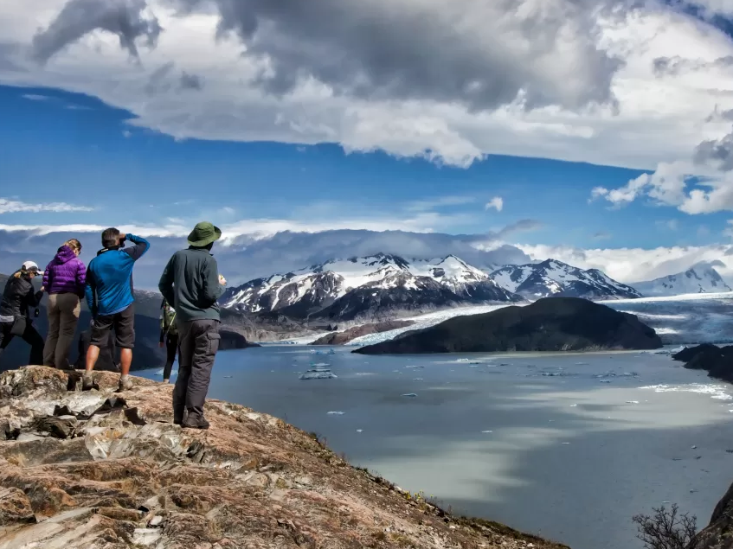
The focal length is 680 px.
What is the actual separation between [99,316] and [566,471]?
53.9 metres

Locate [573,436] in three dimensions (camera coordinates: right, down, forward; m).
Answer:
(23.32, 18.21, 74.99)

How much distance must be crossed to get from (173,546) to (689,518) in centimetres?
4319

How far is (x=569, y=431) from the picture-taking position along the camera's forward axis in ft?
256

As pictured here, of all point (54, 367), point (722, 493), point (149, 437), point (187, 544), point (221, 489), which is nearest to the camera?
point (187, 544)

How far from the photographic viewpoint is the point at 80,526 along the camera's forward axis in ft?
20.4

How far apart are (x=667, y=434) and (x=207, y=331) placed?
2967 inches

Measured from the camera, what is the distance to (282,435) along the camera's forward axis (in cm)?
1254

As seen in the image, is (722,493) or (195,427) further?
(722,493)

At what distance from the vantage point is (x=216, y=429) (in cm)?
1066

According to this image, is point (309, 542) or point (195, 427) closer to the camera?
point (309, 542)

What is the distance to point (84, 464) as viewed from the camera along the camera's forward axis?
26.3 feet

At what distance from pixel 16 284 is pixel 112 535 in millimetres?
9015

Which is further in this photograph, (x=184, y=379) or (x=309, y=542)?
(x=184, y=379)

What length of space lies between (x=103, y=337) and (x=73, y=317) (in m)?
0.92

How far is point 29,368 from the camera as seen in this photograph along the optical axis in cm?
1168

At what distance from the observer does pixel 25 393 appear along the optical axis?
11270mm

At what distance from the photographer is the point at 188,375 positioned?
9997mm

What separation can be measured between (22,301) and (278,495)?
319 inches

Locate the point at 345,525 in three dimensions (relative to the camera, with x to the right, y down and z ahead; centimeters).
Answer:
(-22, 282, 773)

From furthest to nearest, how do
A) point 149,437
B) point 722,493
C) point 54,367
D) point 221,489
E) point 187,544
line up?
point 722,493, point 54,367, point 149,437, point 221,489, point 187,544

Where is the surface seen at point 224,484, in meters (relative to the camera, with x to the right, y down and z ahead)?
(-1.62, 2.42, 8.04)

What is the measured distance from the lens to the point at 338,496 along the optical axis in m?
8.94
